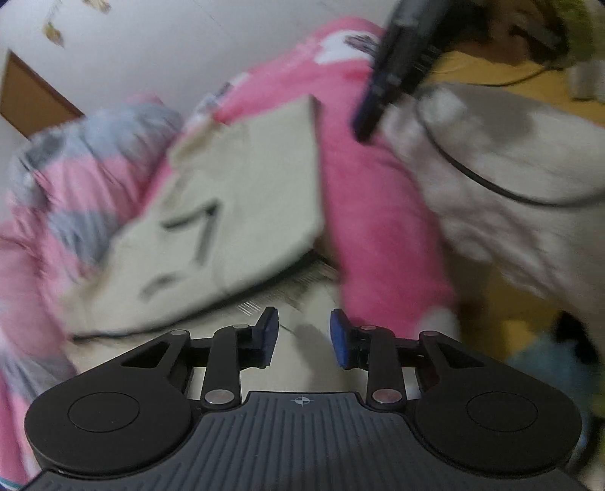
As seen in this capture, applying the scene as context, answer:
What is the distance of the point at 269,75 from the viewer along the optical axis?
53.7 cm

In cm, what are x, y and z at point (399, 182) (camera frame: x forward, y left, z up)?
(22.4, -8.0, 5.5)

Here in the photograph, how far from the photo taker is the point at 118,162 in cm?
55.7

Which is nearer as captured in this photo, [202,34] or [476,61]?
[476,61]

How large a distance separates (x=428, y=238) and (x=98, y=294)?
53.0 cm

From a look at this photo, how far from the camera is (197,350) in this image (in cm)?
9.0

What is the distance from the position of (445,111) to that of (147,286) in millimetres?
384

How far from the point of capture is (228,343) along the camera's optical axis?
89 mm

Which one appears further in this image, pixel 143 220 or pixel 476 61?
pixel 476 61

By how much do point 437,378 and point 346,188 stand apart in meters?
0.18

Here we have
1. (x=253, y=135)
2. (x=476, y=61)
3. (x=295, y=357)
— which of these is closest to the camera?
(x=295, y=357)

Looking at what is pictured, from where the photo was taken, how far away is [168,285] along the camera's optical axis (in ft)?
0.95

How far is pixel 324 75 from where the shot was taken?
36.8 cm

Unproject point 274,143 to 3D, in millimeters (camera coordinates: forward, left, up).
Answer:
(289, 30, 112)

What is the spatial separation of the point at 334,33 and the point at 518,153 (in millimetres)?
525

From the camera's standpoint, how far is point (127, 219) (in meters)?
0.54

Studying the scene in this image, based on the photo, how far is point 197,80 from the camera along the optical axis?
1307mm

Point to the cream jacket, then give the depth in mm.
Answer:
(242,212), 269 mm
